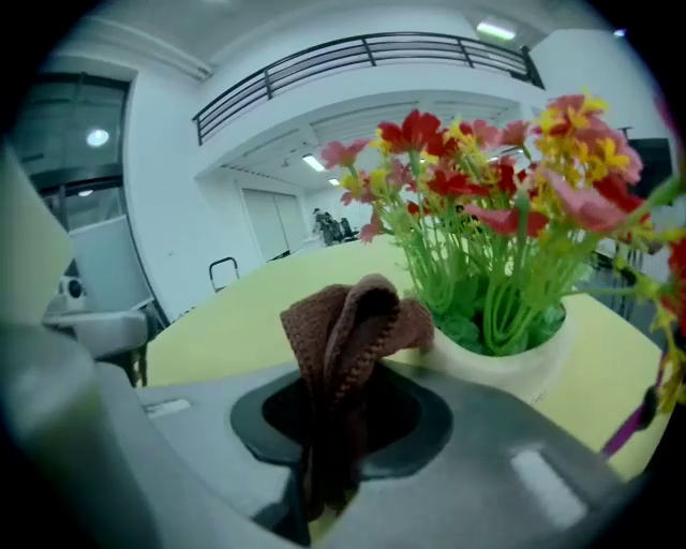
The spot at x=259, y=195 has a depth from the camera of 397 cm.
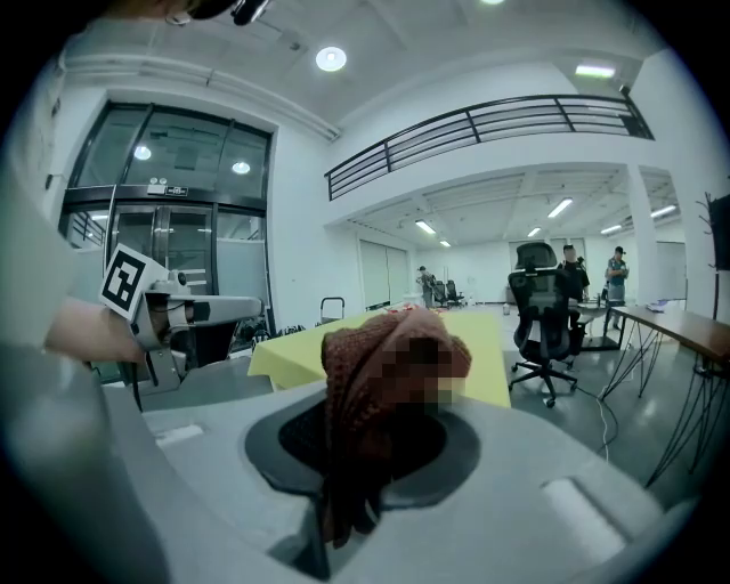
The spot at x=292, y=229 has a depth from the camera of 303 cm.
